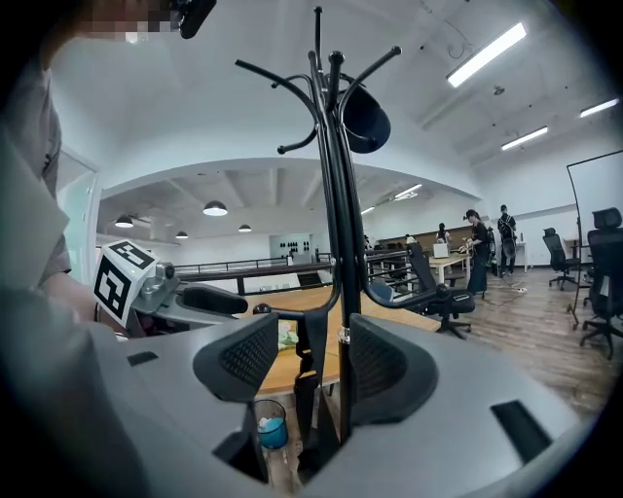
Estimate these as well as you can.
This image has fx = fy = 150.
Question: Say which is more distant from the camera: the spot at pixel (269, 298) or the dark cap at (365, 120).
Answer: the spot at pixel (269, 298)

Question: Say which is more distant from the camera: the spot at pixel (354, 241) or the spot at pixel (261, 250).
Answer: the spot at pixel (261, 250)

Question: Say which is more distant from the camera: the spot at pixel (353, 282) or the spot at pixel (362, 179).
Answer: the spot at pixel (362, 179)

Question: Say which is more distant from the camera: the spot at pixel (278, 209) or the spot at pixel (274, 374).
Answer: the spot at pixel (278, 209)

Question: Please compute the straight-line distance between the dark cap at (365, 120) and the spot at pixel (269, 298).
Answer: 50.4 inches

